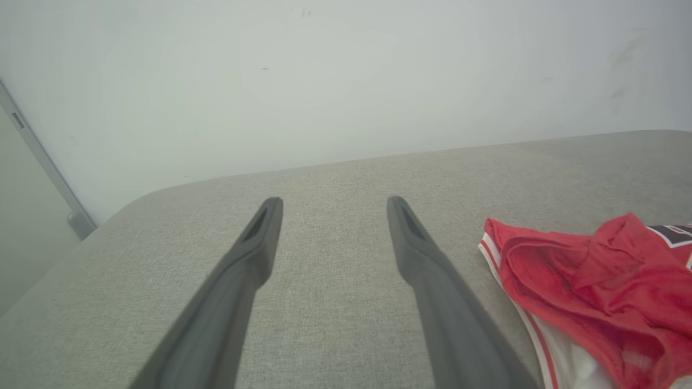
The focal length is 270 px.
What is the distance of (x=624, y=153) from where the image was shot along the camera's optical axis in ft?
1.275

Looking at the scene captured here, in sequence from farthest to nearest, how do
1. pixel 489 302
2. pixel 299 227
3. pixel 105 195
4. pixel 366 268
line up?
pixel 105 195, pixel 299 227, pixel 366 268, pixel 489 302

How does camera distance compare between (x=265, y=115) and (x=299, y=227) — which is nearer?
(x=299, y=227)

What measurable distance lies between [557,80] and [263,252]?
80.0 cm

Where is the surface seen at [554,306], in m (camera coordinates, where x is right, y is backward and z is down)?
(0.131, -0.162, 0.076)

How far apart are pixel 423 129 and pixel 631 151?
1.245 ft

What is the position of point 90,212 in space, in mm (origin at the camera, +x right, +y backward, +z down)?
(-768, -747, 79)

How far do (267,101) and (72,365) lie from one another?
0.537 m

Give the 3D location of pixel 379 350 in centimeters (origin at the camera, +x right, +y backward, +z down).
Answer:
(2.3, -19.0, 12.0)

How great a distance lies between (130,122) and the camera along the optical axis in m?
0.618

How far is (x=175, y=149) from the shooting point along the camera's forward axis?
2.161 ft

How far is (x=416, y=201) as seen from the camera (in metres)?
0.332

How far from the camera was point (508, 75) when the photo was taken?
23.82 inches

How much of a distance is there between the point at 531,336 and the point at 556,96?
67.9cm

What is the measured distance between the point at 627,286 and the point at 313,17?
23.90 inches

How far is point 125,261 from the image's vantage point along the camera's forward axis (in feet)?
1.009

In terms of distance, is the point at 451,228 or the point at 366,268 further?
the point at 451,228

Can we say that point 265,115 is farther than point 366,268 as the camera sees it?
Yes

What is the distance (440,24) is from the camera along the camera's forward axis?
1.790 feet

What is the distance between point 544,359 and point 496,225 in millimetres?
105

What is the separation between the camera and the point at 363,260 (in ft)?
0.850

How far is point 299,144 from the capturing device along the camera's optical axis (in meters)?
0.663

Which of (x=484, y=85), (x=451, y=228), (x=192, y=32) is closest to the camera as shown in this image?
(x=451, y=228)
